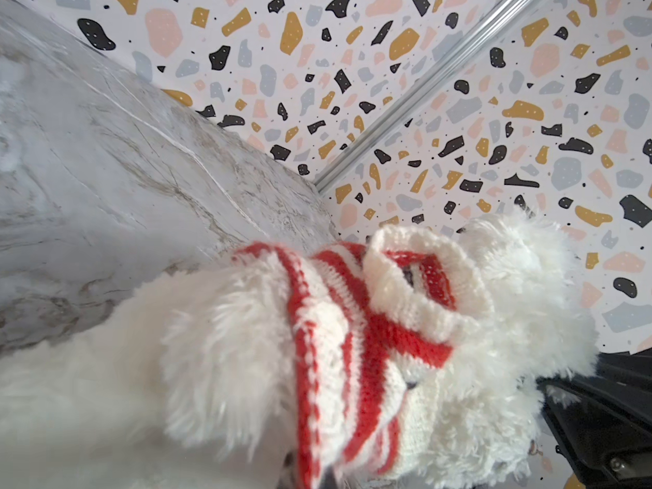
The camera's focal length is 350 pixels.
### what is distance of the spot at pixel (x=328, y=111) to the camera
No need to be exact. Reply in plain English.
Maybe 791 mm.

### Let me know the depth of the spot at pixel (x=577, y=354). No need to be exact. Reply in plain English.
It's 159 mm away.

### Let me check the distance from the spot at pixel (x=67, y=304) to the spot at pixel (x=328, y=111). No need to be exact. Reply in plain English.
roughly 659 mm

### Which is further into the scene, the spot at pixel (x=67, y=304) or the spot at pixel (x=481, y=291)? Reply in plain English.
That would be the spot at pixel (x=67, y=304).

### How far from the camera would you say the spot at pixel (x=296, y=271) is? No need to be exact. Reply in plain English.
Roughly 111 mm from the viewpoint.

